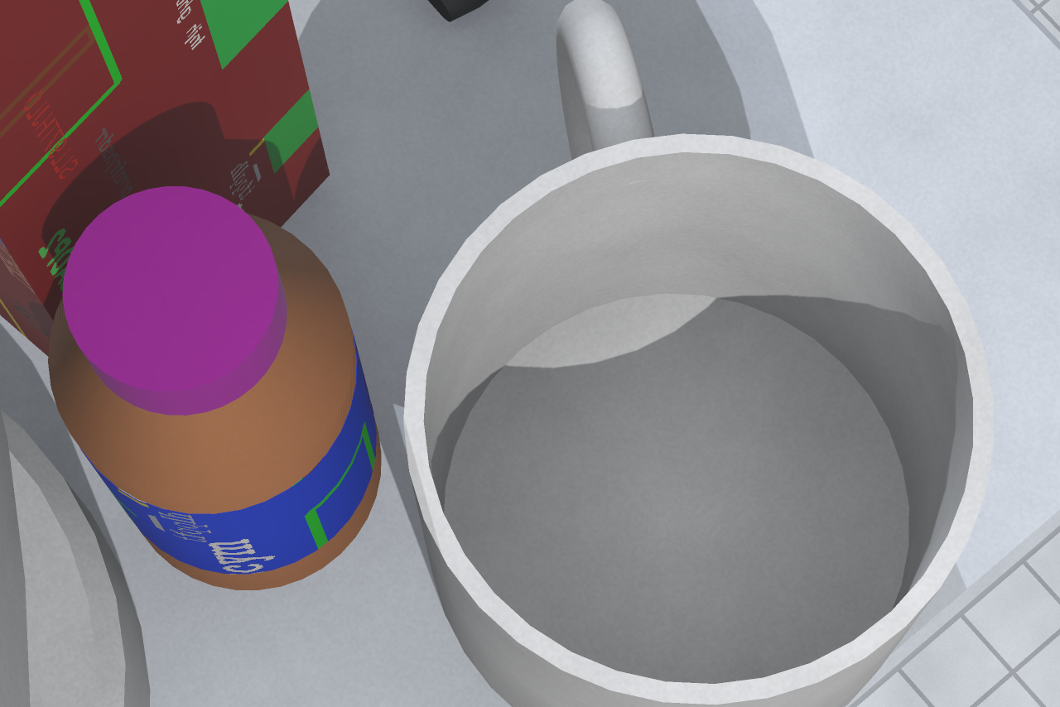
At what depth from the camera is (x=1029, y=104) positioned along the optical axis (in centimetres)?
48.0

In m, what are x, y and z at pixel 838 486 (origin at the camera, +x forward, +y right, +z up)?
(0.456, 0.054, -0.023)

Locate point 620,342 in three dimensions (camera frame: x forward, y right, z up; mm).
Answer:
(464, 16, 2)

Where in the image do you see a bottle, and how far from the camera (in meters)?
[216, 387], 0.362 meters

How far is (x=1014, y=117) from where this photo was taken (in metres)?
0.48

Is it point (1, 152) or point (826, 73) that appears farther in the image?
point (826, 73)

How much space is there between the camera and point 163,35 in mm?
369

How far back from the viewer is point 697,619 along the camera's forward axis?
0.45m

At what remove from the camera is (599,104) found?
409 millimetres

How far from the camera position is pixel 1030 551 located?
0.46 m

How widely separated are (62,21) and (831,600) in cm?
18.0

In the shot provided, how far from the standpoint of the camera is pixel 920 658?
51.54 inches

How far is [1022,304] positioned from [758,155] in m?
0.09

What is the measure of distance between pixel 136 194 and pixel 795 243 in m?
0.12

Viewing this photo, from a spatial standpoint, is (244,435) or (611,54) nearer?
(244,435)

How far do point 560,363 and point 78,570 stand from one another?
9.5cm

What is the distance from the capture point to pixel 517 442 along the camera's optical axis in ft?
1.50

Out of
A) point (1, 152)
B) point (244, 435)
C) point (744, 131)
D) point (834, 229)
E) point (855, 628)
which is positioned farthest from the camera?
point (744, 131)
